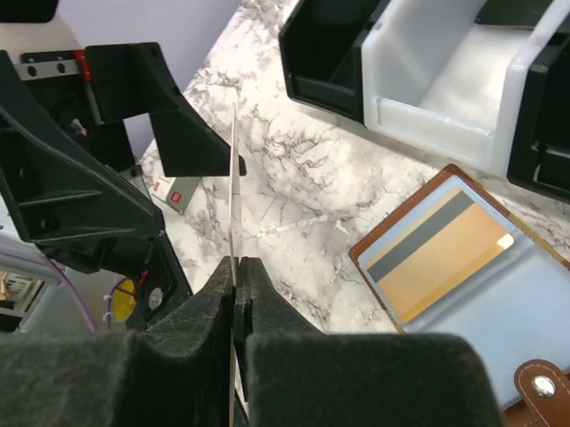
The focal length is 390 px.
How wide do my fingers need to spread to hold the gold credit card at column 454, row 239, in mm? 52
